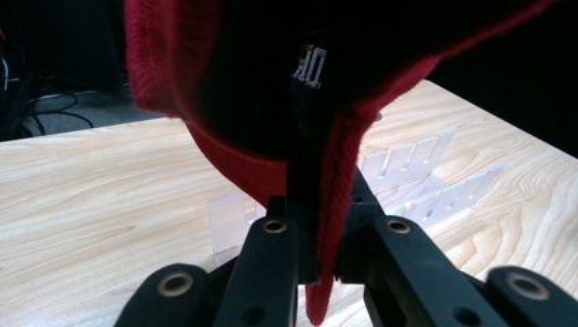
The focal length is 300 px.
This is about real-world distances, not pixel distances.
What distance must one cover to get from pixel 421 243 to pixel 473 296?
0.017 metres

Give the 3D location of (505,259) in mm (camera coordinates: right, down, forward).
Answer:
(279, 124, 379)

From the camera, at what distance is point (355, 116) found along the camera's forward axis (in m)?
0.068

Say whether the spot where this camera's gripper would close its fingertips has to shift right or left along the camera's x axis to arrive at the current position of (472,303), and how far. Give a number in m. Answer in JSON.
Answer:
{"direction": "right", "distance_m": 0.021}

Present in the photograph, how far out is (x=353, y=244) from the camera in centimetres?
8.0

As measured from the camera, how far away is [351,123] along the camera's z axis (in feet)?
0.225

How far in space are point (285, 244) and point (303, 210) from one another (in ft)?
0.070

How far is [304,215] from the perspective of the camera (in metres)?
0.085

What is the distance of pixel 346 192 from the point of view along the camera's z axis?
73 mm

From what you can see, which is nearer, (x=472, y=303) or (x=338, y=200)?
(x=472, y=303)

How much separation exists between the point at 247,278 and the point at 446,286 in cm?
3.6

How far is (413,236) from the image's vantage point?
2.75 inches

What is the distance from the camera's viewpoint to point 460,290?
5.2 centimetres

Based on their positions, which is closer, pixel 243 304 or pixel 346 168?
pixel 243 304

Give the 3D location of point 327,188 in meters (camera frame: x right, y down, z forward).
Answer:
(0.010, 0.006, 0.076)

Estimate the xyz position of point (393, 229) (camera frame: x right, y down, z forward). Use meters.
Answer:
(0.026, 0.016, 0.073)

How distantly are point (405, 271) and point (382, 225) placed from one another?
18 mm

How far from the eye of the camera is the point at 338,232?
2.98 inches

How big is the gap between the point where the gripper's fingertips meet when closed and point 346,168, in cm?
4.3

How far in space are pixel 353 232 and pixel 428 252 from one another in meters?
0.020

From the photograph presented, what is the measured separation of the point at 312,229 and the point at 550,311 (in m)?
0.050

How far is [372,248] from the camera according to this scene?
75 millimetres

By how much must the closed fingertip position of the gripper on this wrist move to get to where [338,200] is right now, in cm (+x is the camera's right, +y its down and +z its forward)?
(0.3, 0.2, -4.0)
